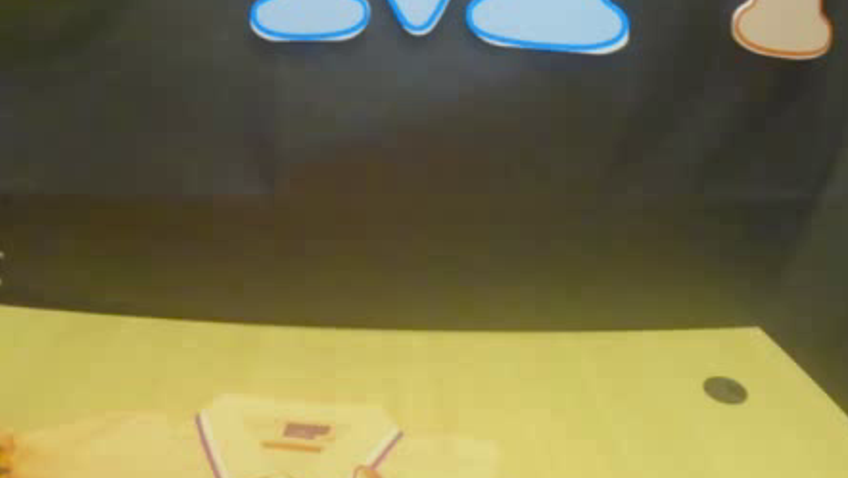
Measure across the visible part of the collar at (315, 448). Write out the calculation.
True size ≈ 15.2 cm
Endpoints: (202, 439), (386, 454)
Size in pixels = √((386 − 202)² + (454 − 439)²) = 185 px
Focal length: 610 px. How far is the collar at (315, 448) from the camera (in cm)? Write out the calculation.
Depth = focal length × true size ÷ size in pixels = 610 × 15.2 ÷ 185 = 50.1 cm
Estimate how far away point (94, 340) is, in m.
0.626
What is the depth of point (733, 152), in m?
0.554
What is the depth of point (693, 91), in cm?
52.5
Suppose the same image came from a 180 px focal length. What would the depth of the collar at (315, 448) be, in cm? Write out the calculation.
Depth = focal length × true size ÷ size in pixels = 180 × 15.2 ÷ 185 = 14.8 cm
